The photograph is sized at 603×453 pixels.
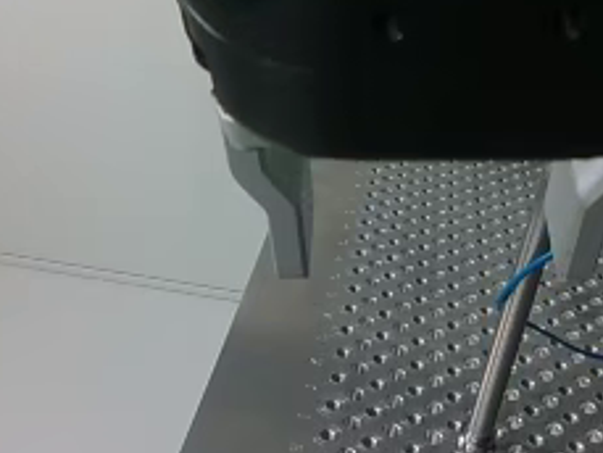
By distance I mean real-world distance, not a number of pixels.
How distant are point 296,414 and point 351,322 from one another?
80mm

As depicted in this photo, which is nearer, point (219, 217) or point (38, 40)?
point (38, 40)

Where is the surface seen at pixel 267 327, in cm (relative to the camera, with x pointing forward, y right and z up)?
(43.9, -1.8, -5.5)

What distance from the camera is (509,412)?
0.40 m

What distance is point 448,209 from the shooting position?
22.60 inches

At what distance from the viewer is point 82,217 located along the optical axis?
149.5 centimetres

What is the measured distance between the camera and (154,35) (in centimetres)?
128.9

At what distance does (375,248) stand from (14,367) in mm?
999

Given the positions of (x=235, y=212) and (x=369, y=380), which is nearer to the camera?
(x=369, y=380)

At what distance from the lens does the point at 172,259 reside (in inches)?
59.50

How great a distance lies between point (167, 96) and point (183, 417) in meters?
0.52

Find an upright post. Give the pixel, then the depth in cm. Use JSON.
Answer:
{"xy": [498, 364], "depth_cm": 34.5}

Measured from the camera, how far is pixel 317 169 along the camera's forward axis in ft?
1.98

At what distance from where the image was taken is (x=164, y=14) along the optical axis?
4.161ft

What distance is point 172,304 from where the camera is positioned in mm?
1519

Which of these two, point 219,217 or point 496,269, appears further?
point 219,217

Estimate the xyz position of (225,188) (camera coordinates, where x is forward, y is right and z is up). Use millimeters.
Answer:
(1413, -132, 67)

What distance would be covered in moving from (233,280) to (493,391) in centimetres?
117.9
